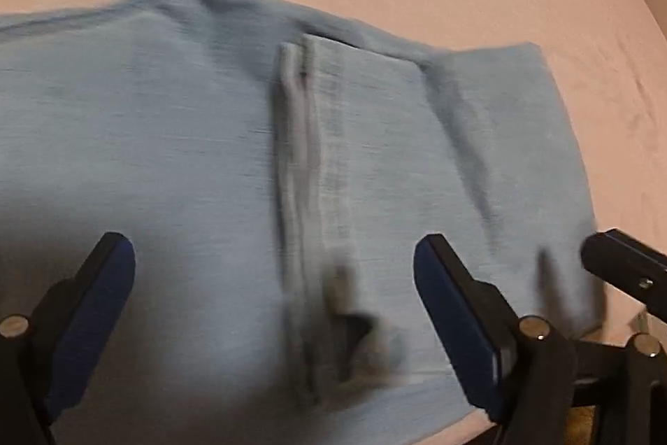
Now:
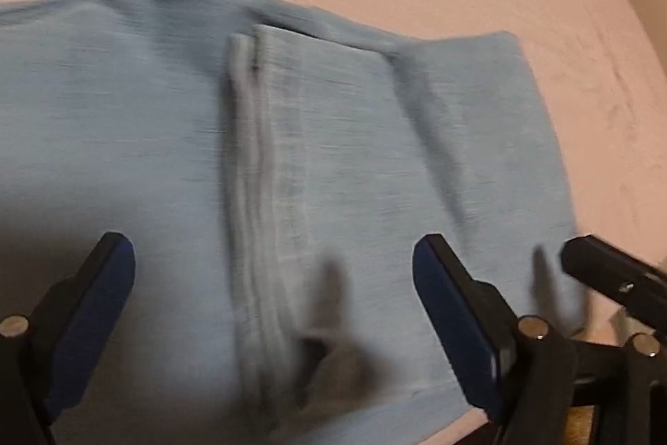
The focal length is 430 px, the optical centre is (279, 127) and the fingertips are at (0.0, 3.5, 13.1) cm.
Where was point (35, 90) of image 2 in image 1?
[100, 90]
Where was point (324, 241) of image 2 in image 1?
[366, 232]
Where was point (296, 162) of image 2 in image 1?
[340, 159]
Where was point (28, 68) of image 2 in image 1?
[92, 70]
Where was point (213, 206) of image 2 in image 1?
[265, 199]
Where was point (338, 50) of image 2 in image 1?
[377, 59]
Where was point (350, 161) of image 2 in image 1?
[388, 160]
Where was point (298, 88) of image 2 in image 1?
[342, 93]
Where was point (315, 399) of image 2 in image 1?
[358, 374]
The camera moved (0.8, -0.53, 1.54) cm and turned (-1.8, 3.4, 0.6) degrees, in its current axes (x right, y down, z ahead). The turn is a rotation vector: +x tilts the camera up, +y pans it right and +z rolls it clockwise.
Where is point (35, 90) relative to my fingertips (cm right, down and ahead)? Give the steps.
Match in image 1: (100, 90)
Lens distortion: too large to triangulate
Estimated depth ≈ 13.2 cm
Right of the camera ≈ -8.5 cm
Down from the camera ≈ -1.3 cm
From the fingertips = (right, down, depth) - fingertips = (-8.5, -1.3, 13.2) - (0.0, 3.5, 13.1) = (-8.5, -4.8, 0.1) cm
Would closing now pinch that exact spot? no
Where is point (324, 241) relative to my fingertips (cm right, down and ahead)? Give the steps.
Match in image 1: (366, 232)
Lens distortion: small
Corrected for the turn = (366, 232) rotated by (1.8, -3.4, -0.6) degrees = (340, 216)
Shift in y = 216 - 241 = -25 px
Pixels from centre = 216 - 127 = 89 px
Depth = (focal length × move down - pixels from centre × move ahead) / shift = (430 × (-0.53) - 89 × 1.54) / (-25) = (-227.9 - 137.06) / (-25) = -364.96 / (-25) = 14.6 cm
Right of the camera = (x - centre x) × depth / focal length = (324 - 279) × 14.6 / 430 = 1.5 cm
Down from the camera = (y - centre y) × depth / focal length = (241 - 127) × 14.6 / 430 = 3.9 cm
From the fingertips = (right, down, depth) - fingertips = (1.5, 3.9, 14.6) - (0.0, 3.5, 13.1) = (1.5, 0.4, 1.5) cm
Would closing now pinch that exact spot? maybe
